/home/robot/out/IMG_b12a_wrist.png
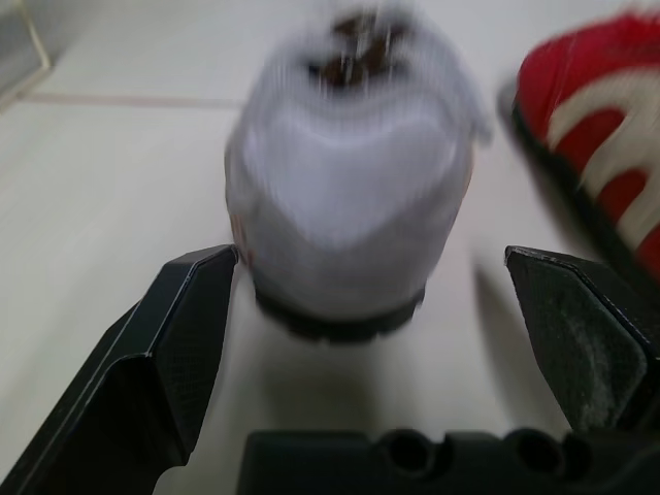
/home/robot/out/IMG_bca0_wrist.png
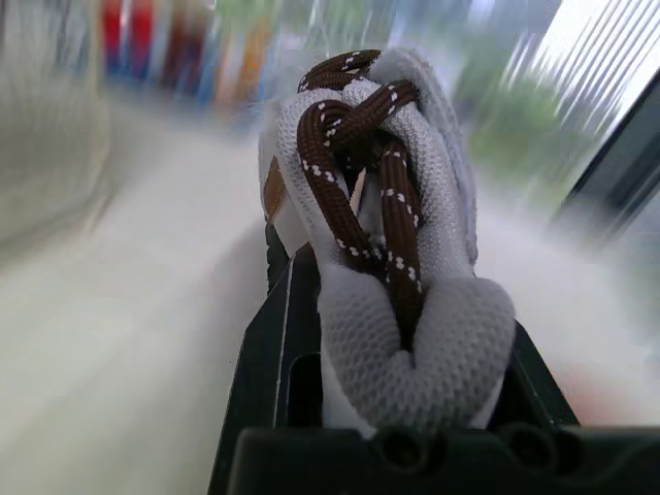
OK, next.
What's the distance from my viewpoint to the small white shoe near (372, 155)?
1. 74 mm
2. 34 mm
1
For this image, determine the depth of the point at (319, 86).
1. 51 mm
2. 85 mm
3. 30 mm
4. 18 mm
2
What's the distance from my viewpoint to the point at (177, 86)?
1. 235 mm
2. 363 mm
2
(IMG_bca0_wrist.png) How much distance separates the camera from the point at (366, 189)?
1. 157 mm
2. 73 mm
2
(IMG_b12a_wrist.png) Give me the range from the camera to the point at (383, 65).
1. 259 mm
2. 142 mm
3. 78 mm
3
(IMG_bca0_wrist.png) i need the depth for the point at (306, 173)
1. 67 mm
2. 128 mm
1
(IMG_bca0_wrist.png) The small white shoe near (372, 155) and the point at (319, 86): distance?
23 mm
